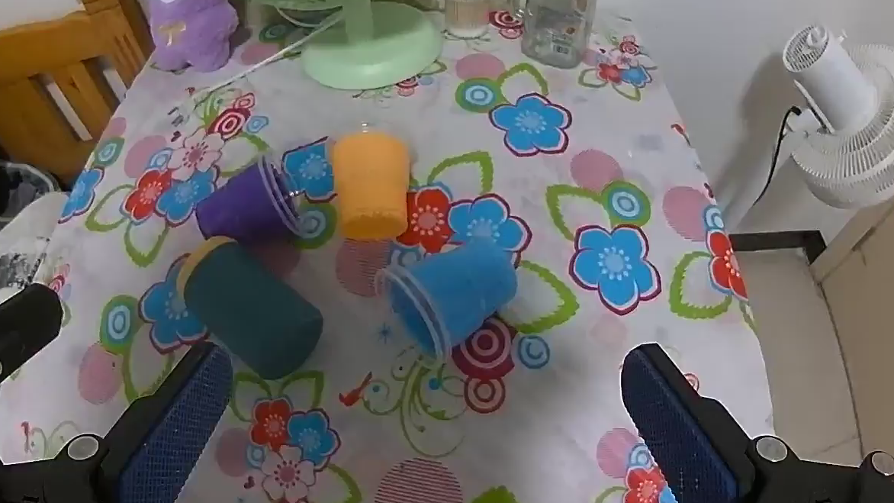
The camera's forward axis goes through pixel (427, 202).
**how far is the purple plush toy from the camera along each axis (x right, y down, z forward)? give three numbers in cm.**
(-29.5, -24.2, 51.2)

